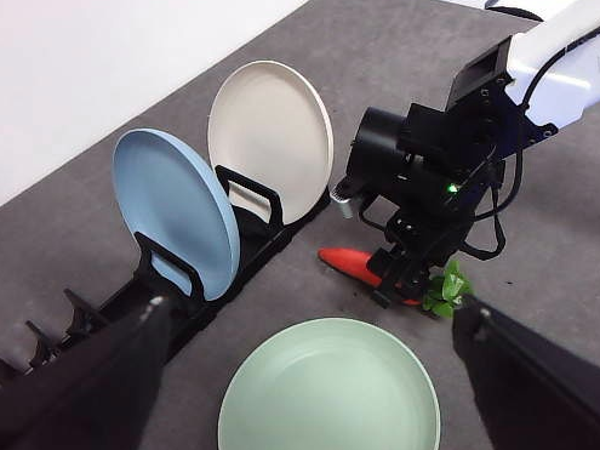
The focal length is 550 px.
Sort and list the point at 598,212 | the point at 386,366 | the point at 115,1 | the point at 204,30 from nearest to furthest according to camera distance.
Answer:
the point at 386,366 → the point at 598,212 → the point at 115,1 → the point at 204,30

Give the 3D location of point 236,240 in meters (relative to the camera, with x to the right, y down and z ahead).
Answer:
(-0.062, 0.016, 0.547)

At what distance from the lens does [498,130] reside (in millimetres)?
421

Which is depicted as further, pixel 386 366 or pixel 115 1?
pixel 115 1

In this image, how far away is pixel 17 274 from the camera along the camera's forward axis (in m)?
0.733

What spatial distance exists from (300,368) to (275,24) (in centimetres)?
74.0

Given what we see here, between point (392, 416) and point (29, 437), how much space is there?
1.579 ft

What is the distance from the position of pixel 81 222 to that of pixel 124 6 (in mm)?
335

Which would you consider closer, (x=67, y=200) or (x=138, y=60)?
(x=67, y=200)

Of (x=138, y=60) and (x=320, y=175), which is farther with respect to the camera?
(x=138, y=60)

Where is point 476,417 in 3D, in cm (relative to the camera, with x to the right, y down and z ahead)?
(16.3, 17.7, 51.1)

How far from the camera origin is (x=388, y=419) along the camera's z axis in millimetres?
519

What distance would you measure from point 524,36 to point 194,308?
0.422 metres

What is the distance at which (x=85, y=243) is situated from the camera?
29.61 inches

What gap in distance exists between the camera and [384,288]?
54.9 cm

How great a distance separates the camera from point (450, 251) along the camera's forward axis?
516 mm

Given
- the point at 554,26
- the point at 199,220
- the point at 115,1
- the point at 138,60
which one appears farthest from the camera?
the point at 138,60

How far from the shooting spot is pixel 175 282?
0.646m

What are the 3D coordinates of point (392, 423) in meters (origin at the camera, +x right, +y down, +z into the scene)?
(0.085, 0.184, 0.516)

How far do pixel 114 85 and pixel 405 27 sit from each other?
51.7 cm

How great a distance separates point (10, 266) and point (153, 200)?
0.251 metres

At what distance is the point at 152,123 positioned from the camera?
917 millimetres

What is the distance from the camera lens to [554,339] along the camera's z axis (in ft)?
1.796
